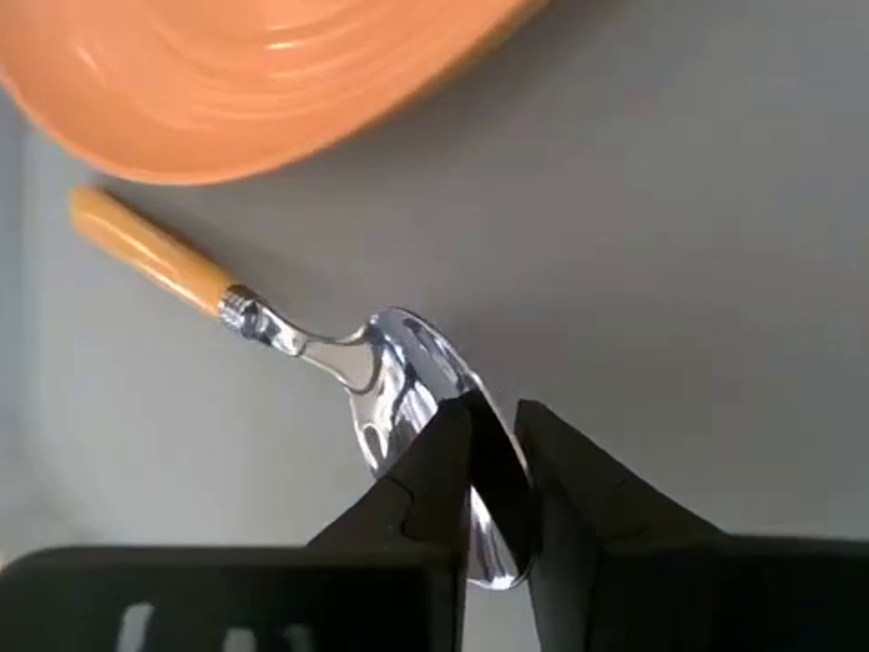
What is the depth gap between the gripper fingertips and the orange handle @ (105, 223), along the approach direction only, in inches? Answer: 2.9 inches
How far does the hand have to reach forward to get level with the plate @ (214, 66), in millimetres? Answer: 66 millimetres
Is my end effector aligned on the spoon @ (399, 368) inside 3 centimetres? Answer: Yes
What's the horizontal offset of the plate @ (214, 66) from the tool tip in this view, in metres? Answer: 0.065 metres to the left
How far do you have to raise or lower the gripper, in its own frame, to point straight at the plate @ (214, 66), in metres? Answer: 0.066 metres up
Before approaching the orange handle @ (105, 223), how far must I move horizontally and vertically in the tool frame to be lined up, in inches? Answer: 4.1 inches to the left; 1.0 inches up
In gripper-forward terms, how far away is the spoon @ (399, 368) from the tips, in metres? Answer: 0.010 metres
